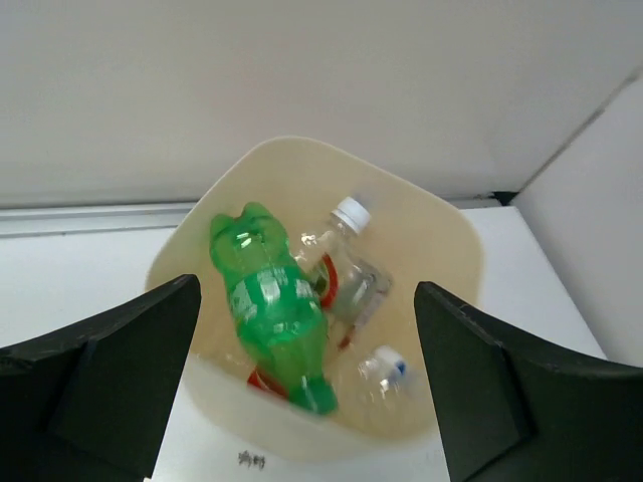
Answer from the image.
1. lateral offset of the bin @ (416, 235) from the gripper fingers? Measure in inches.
right 3.5 in
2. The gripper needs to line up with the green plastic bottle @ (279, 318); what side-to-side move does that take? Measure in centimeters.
left 2.1 cm
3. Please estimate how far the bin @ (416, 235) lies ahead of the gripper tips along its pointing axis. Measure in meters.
0.145 m
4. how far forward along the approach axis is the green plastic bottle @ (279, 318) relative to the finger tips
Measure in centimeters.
4.3 cm
